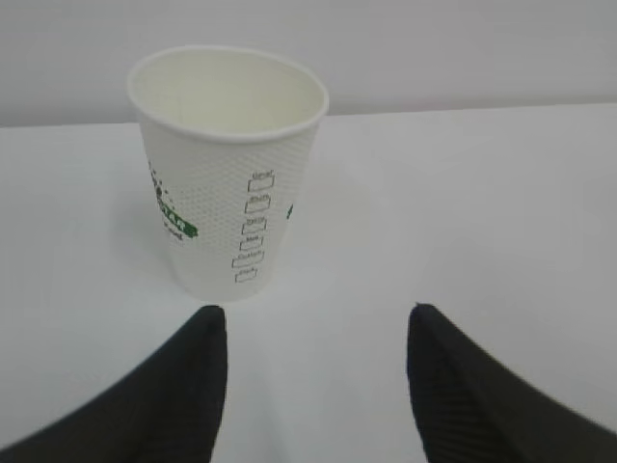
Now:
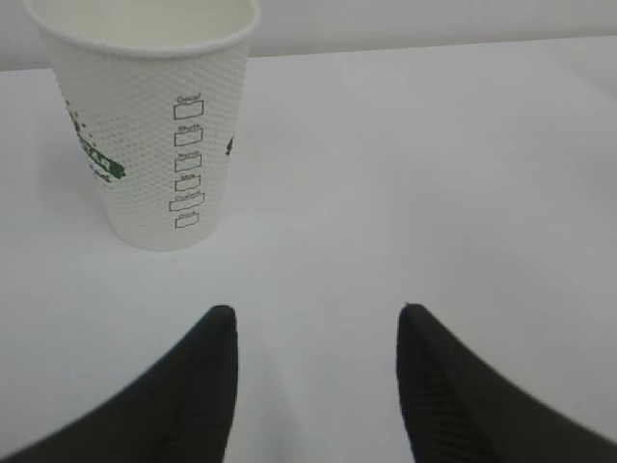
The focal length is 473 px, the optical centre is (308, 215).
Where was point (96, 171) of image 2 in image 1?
[171, 229]
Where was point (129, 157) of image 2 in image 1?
[203, 221]
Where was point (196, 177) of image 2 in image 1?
[259, 239]
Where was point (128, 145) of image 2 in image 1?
[204, 211]
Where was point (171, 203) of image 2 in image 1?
[234, 260]
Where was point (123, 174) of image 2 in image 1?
[196, 234]
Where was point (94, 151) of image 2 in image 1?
[172, 213]
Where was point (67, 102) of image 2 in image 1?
[154, 171]
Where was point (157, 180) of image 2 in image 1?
[225, 241]
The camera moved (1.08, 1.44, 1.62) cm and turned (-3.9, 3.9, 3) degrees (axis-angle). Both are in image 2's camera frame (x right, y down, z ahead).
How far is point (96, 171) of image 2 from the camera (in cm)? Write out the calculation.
Same point in image 1: (171, 229)
Lens distortion: small
Without the rotation = (171, 229) rotated by (3.9, -3.9, -3) degrees = (135, 205)
Parallax in x = 135 - 96 = 39 px
Pixels from centre = 135 - 308 = -173 px
Depth = (focal length * move right - pixels from centre * move ahead) / parallax = (473 * 1.08 - (-173) * 1.62) / 39 = (510.84 - (-280.26)) / 39 = 791.1 / 39 = 20.3 cm
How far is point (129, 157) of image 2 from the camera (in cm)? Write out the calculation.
Same point in image 1: (203, 221)
Lens distortion: small
Without the rotation = (203, 221) rotated by (3.9, -3.9, -3) degrees = (168, 195)
Parallax in x = 168 - 129 = 39 px
Pixels from centre = 168 - 308 = -140 px
Depth = (focal length * move right - pixels from centre * move ahead) / parallax = (473 * 1.08 - (-140) * 1.62) / 39 = (510.84 - (-226.8)) / 39 = 737.64 / 39 = 18.9 cm
